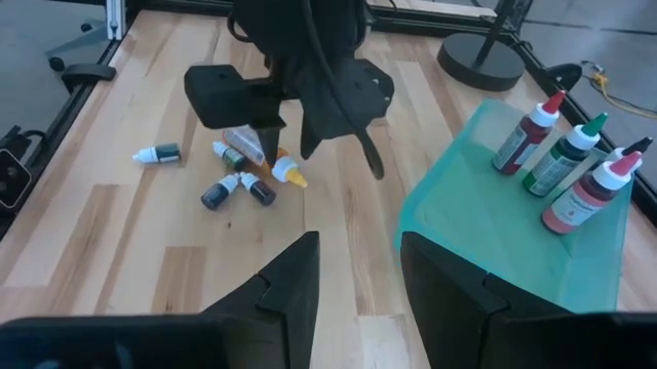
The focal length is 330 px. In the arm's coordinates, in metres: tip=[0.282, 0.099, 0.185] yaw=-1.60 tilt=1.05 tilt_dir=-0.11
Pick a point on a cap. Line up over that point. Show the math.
Cap: at (612, 174)
Where the gripper would land: (304, 368)
Gap right in the picture ≈ 0.284 m
Gap up in the picture ≈ 0.161 m
Picture right, in the arm's axes = (cos(yaw), sin(yaw)) = (cos(-1.60), sin(-1.60)) = (-0.029, -1.000)
Picture up, in the arm's axes = (-sin(yaw), cos(yaw)) = (1.000, -0.029)
Move = gap right × picture right + gap up × picture up = 0.284 × (-0.029, -1.000) + 0.161 × (1.000, -0.029) = (0.153, -0.289) m
Goal = tip + move = (0.282, 0.099) + (0.153, -0.289) = (0.435, -0.190) m
Length of the move = √(0.153² + (-0.289)²) = 0.327 m
Lined up to begin with (within 0.02 m)? 0.327 ≥ 0.02, so no
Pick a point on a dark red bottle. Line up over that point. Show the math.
Dark red bottle: at (532, 129)
Where the gripper would land: (304, 368)
Gap right in the picture ≈ 0.247 m
Gap up in the picture ≈ 0.244 m
Picture right, in the arm's axes = (cos(yaw), sin(yaw)) = (cos(-1.60), sin(-1.60)) = (-0.029, -1.000)
Picture up, in the arm's axes = (-sin(yaw), cos(yaw)) = (1.000, -0.029)
Move = gap right × picture right + gap up × picture up = 0.247 × (-0.029, -1.000) + 0.244 × (1.000, -0.029) = (0.237, -0.254) m
Goal = tip + move = (0.282, 0.099) + (0.237, -0.254) = (0.519, -0.155) m
Length of the move = √(0.237² + (-0.254)²) = 0.347 m
Lined up to begin with (within 0.02 m)? 0.347 ≥ 0.02, so no
